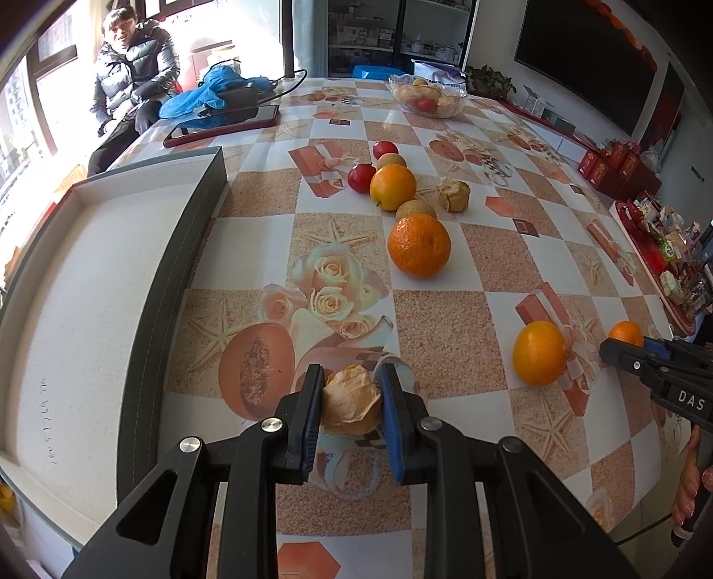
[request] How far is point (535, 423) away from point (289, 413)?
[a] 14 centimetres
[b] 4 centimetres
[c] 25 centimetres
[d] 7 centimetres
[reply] a
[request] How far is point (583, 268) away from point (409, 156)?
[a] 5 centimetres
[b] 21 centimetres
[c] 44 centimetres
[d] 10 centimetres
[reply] b
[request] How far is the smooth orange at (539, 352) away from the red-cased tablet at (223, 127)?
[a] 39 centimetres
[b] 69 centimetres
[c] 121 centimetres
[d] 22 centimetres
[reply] a
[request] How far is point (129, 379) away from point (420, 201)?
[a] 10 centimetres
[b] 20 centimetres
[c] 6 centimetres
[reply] b
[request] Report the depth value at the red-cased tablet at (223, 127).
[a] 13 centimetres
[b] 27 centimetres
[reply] b
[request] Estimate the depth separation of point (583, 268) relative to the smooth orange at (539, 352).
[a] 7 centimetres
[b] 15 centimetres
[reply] a
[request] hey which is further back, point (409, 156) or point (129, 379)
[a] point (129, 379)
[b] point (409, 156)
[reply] b
